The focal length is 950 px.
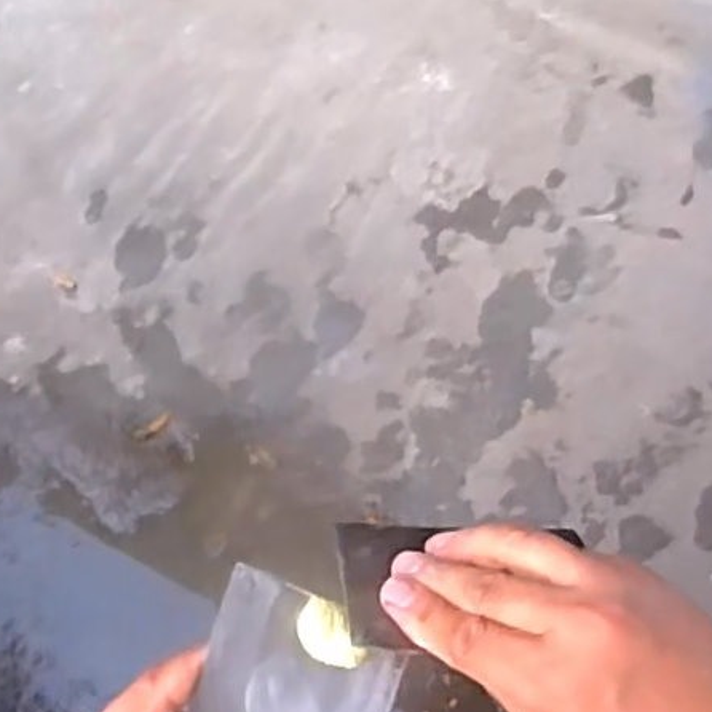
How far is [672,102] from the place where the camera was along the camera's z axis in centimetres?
149.8

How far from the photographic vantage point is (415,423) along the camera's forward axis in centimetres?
141.8

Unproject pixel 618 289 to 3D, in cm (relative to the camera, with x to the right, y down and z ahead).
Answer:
(39.2, -9.9, 139.9)

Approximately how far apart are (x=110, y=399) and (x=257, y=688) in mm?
1169

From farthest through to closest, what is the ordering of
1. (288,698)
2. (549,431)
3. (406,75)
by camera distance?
(406,75)
(549,431)
(288,698)

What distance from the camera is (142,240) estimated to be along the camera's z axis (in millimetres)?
1560

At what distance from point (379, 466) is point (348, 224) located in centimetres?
37.8

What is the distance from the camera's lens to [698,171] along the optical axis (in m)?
1.418

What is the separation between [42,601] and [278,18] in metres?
0.959

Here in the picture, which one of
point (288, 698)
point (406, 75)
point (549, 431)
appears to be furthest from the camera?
point (406, 75)

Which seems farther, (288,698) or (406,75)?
(406,75)

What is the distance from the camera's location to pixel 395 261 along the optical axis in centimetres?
146.7

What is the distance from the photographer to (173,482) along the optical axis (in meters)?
1.429

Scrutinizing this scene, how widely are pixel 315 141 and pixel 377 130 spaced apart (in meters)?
0.098

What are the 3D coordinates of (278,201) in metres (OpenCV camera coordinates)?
(-0.116, -0.236, 1.516)

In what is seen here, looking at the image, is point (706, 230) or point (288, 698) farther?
point (706, 230)

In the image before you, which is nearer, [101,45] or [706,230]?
[706,230]

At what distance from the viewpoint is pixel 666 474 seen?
133.4 centimetres

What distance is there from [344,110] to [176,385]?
19.69 inches

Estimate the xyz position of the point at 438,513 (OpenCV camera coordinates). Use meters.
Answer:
(0.122, 0.232, 1.384)

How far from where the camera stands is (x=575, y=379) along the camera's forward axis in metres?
1.382

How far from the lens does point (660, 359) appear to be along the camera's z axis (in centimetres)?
137.3

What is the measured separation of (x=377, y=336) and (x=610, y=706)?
3.785 feet
